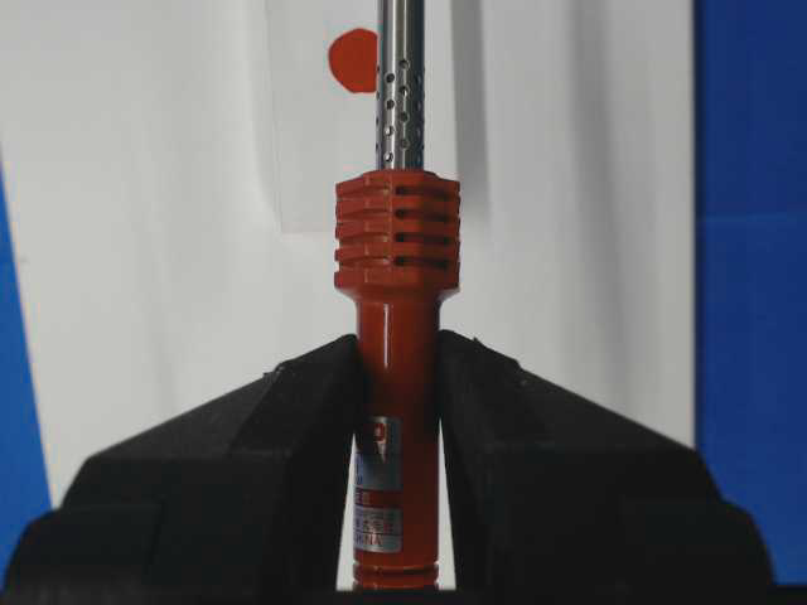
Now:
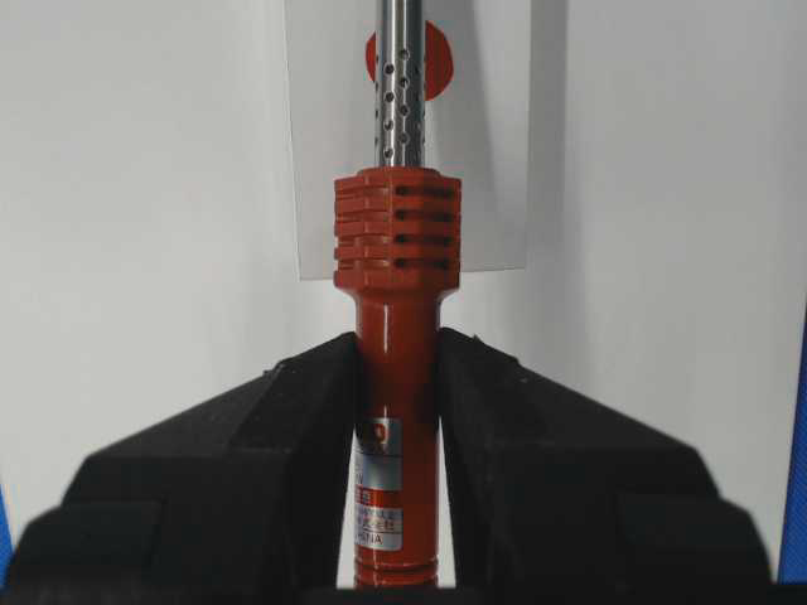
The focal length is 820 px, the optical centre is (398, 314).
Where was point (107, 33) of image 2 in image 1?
[132, 48]
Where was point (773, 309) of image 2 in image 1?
[671, 263]
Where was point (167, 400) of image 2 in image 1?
[177, 345]
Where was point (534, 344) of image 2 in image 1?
[477, 294]
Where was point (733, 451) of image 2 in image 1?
[647, 384]
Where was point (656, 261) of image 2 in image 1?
[573, 224]
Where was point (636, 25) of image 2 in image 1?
[546, 36]
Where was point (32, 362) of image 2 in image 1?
[67, 314]
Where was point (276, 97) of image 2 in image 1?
[265, 96]
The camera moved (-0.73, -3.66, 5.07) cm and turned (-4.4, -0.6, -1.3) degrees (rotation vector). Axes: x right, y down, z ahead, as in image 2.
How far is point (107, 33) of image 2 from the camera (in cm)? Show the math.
Same point in image 1: (132, 48)
Lens distortion: small
With the camera's turn undone = (132, 48) rotated by (4.4, 0.6, 1.3) degrees = (141, -29)
Shift in y = -29 − 33 = -62 px
Pixels from centre = -29 − 314 = -343 px
Depth = (focal length × move down − pixels from centre × move ahead) ÷ shift = (820 × (-3.66) − (-343) × 5.07) ÷ (-62) = (-3001.2 − (-1739.01)) ÷ (-62) = -1262.19 ÷ (-62) = 20.4 cm
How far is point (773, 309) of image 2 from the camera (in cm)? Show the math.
Same point in image 1: (671, 263)
Lens distortion: small
With the camera's turn undone = (671, 263) rotated by (4.4, 0.6, 1.3) degrees = (684, 205)
Shift in y = 205 − 309 = -104 px
Pixels from centre = 205 − 314 = -109 px
Depth = (focal length × move down − pixels from centre × move ahead) ÷ shift = (820 × (-3.66) − (-109) × 5.07) ÷ (-104) = (-3001.2 − (-552.63)) ÷ (-104) = -2448.57 ÷ (-104) = 23.5 cm
